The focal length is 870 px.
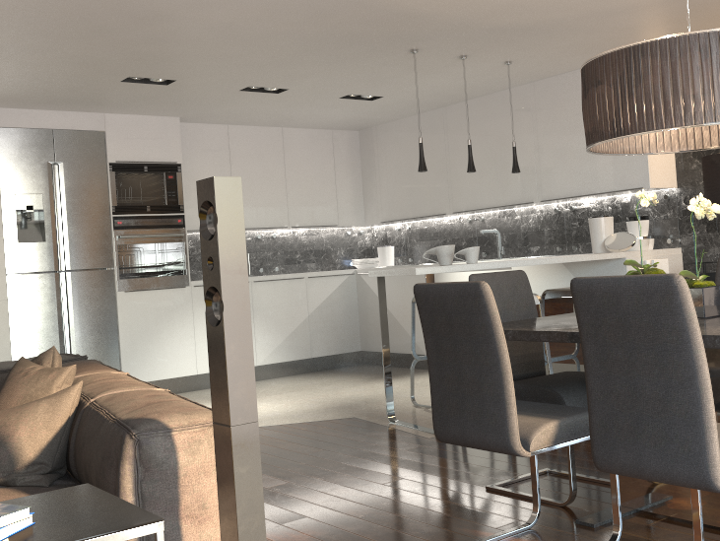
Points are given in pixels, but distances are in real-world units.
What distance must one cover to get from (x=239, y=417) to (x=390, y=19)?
3.67 m

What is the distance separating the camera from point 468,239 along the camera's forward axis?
8.59 meters

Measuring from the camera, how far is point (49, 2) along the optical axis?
14.8 ft

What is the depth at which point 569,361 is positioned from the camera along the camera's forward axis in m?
6.75

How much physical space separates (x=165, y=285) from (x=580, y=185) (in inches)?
146

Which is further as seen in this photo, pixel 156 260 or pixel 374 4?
pixel 156 260

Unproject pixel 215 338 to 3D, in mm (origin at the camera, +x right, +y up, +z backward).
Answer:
(-341, -160, -2066)

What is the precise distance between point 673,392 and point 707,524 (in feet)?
3.85

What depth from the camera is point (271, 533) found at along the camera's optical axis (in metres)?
3.49

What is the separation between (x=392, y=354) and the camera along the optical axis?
8.66 meters

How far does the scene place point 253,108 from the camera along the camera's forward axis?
777 cm

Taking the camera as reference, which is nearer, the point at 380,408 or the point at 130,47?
the point at 130,47

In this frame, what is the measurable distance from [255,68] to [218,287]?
4.47 metres

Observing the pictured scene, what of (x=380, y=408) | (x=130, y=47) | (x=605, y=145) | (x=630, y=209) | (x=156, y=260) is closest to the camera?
(x=605, y=145)

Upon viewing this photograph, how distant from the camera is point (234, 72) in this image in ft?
20.7

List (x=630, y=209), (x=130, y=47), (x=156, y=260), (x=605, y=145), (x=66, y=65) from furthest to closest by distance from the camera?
1. (x=156, y=260)
2. (x=630, y=209)
3. (x=66, y=65)
4. (x=130, y=47)
5. (x=605, y=145)

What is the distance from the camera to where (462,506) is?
12.0 ft

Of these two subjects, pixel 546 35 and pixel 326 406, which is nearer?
pixel 546 35

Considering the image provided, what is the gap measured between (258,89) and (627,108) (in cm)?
461

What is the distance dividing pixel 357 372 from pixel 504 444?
5.71 meters

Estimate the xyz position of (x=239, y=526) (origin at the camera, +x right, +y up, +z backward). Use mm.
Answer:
(-278, -592, -2030)

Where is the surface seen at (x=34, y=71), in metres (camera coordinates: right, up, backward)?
(-2.19, 1.35, -5.94)

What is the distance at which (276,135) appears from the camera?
347 inches
